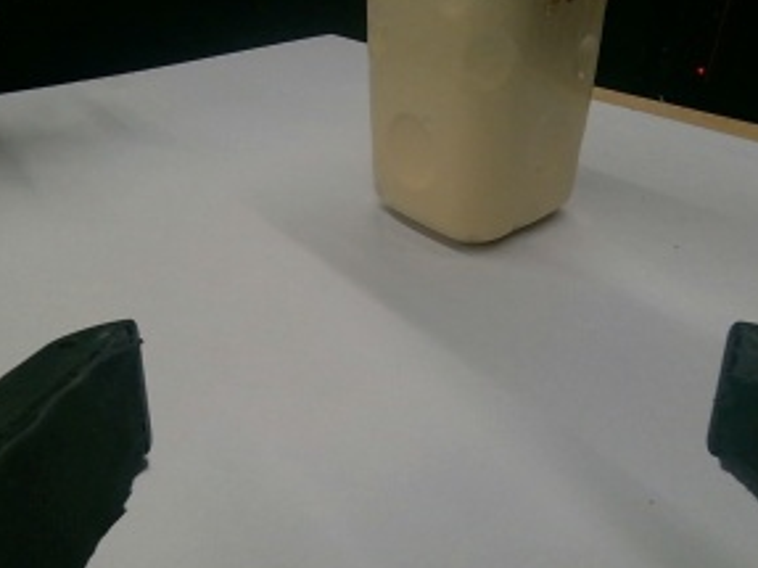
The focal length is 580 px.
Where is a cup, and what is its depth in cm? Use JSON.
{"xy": [482, 104], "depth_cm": 22.3}
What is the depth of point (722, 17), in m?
1.65
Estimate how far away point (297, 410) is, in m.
0.19
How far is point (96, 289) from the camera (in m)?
0.25
